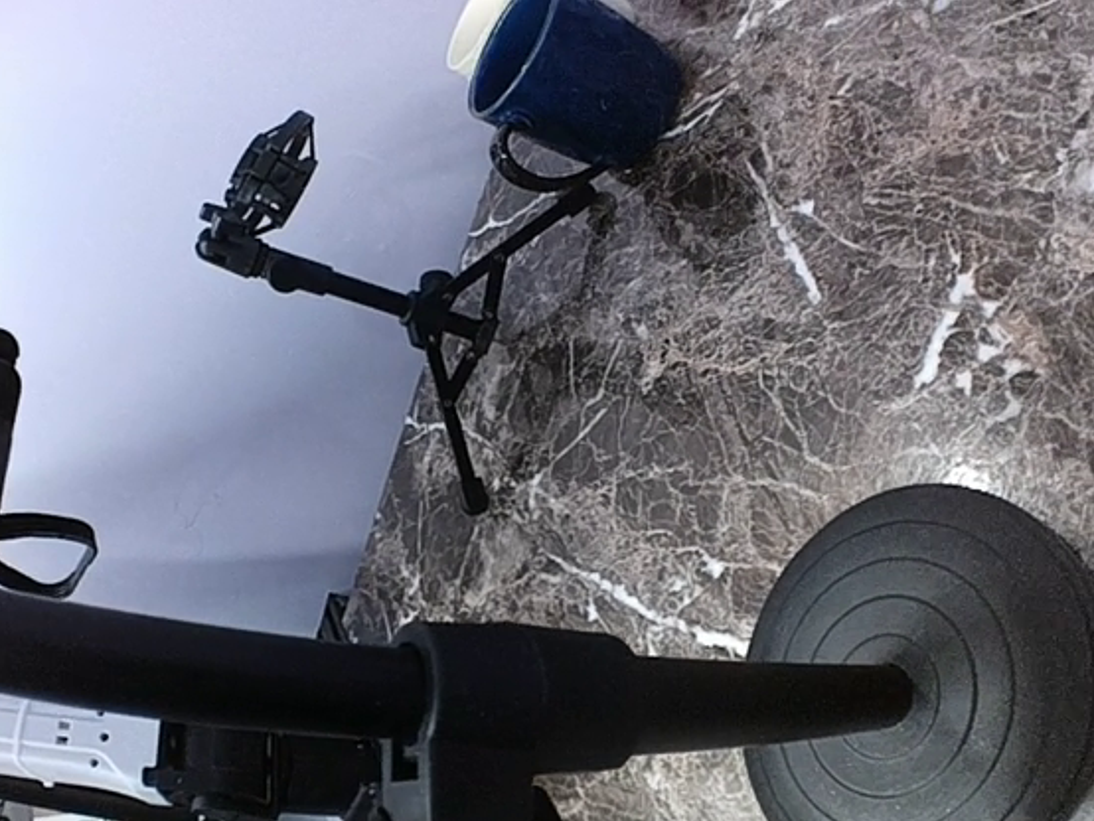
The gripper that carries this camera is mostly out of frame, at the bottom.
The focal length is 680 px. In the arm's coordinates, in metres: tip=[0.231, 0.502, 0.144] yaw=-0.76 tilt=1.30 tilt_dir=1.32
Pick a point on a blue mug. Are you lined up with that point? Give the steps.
Blue mug: at (571, 75)
Spot straight below the gripper: (842, 786)
Gap right in the image ~ -0.001 m
Gap up in the image ~ 0.299 m
Image right, in the arm's axes = (cos(yaw), sin(yaw)) = (cos(-0.76), sin(-0.76)) = (0.725, -0.689)
Image up, in the arm's axes = (-sin(yaw), cos(yaw)) = (0.689, 0.725)
Move = gap right * image right + gap up * image up = -0.001 * (0.725, -0.689) + 0.299 * (0.689, 0.725) = (0.205, 0.217) m
Goal = tip + move = (0.231, 0.502) + (0.205, 0.217) = (0.436, 0.719) m
Length of the move = sqrt(0.205**2 + 0.217**2) = 0.299 m
Lined up (within 0.02 m)? 0.299 >= 0.02, so no
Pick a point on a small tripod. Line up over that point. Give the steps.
Small tripod: at (273, 174)
Spot straight below the gripper: (842, 786)
Gap right in the image ~ -0.159 m
Gap up in the image ~ 0.351 m
Image right, in the arm's axes = (cos(yaw), sin(yaw)) = (cos(-0.76), sin(-0.76)) = (0.725, -0.689)
Image up, in the arm's axes = (-sin(yaw), cos(yaw)) = (0.689, 0.725)
Move = gap right * image right + gap up * image up = -0.159 * (0.725, -0.689) + 0.351 * (0.689, 0.725) = (0.127, 0.364) m
Goal = tip + move = (0.231, 0.502) + (0.127, 0.364) = (0.358, 0.866) m
Length of the move = sqrt(0.127**2 + 0.364**2) = 0.386 m
Already lined up (within 0.02 m)? 0.386 >= 0.02, so no
